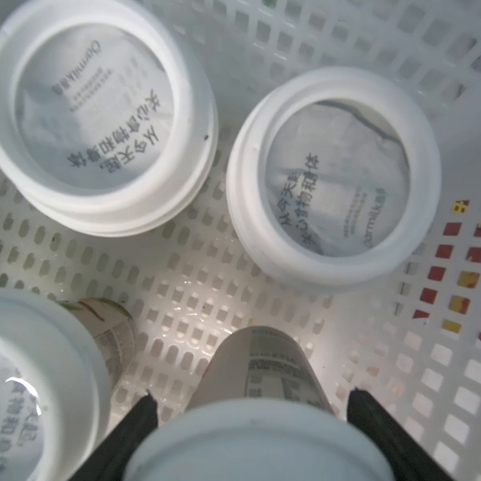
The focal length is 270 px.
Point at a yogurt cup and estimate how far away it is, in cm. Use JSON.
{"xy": [98, 111], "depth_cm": 9.1}
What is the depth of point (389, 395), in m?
0.136
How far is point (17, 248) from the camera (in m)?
0.160
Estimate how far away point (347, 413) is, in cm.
9.5
